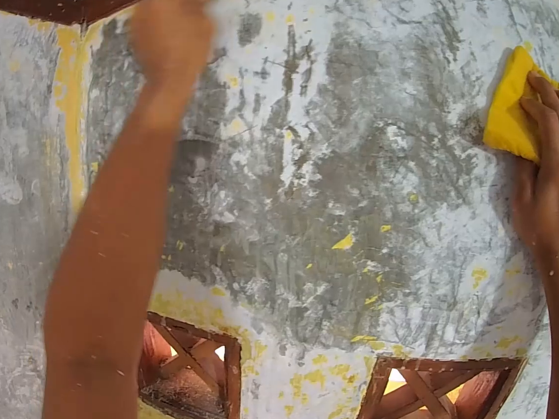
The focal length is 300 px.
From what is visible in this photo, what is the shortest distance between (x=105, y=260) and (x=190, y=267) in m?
0.146

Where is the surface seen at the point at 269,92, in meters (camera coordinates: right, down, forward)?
(-0.007, -0.110, 0.269)

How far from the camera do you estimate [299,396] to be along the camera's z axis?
1.040ft

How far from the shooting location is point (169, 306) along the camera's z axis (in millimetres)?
346

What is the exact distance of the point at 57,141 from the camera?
0.312m

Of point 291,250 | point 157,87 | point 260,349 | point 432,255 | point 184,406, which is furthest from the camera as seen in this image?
point 184,406

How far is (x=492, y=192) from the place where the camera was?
22.8 cm

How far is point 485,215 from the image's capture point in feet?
0.762

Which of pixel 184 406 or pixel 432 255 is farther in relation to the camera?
pixel 184 406

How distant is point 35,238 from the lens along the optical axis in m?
0.287

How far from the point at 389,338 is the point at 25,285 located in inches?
16.90

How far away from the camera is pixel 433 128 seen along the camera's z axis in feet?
0.775

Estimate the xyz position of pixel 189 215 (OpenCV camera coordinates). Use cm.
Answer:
(-9.6, 0.6, 31.3)

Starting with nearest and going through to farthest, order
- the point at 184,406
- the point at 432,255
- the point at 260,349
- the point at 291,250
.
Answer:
the point at 432,255
the point at 291,250
the point at 260,349
the point at 184,406

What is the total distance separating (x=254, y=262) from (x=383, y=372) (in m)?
0.194

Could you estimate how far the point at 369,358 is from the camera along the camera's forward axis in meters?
0.284

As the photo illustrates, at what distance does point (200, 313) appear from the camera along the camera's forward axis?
1.097 feet

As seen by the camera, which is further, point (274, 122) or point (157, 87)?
point (274, 122)

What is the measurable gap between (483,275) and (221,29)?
355 mm

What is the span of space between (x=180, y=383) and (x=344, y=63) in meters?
0.525

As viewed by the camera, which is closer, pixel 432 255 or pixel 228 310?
pixel 432 255

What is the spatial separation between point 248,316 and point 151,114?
8.94 inches

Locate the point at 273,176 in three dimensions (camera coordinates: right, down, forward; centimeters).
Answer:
(-0.6, -3.0, 28.2)
